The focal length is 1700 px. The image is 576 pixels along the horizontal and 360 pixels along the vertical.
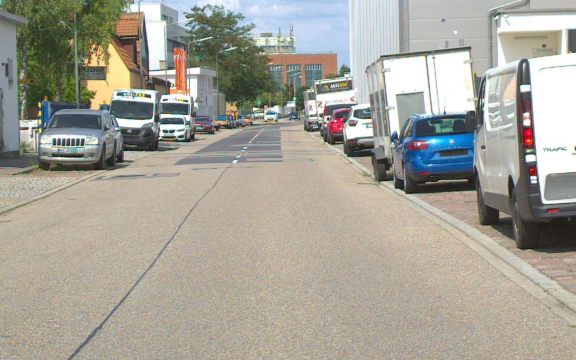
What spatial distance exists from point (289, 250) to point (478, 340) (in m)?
7.06

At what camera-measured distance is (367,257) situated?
1718 centimetres

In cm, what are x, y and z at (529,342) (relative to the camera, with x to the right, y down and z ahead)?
(158, 105, 1117)

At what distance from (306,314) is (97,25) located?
6391 centimetres

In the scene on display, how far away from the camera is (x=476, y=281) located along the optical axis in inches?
588

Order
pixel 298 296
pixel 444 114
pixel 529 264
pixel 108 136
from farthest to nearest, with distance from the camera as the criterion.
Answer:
pixel 108 136, pixel 444 114, pixel 529 264, pixel 298 296

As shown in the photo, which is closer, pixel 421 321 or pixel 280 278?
pixel 421 321

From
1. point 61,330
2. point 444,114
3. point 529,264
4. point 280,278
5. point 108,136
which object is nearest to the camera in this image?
point 61,330

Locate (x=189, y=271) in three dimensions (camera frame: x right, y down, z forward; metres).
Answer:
(-0.91, 0.85, 15.86)

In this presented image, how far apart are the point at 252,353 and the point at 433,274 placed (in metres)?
5.42

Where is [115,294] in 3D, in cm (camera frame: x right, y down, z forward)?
(-143, 94, 1415)

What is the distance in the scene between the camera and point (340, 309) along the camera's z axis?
42.0 feet

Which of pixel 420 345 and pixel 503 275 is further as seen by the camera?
pixel 503 275

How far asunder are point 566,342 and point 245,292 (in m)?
3.53

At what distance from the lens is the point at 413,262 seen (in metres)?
16.7

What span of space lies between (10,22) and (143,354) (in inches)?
1739

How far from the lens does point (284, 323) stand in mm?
12075

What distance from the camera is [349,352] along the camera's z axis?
10615 mm

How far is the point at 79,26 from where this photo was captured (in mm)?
67863

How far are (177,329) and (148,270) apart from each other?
4450mm

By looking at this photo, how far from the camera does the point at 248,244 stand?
19.1 metres

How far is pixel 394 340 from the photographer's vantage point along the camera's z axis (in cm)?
1124
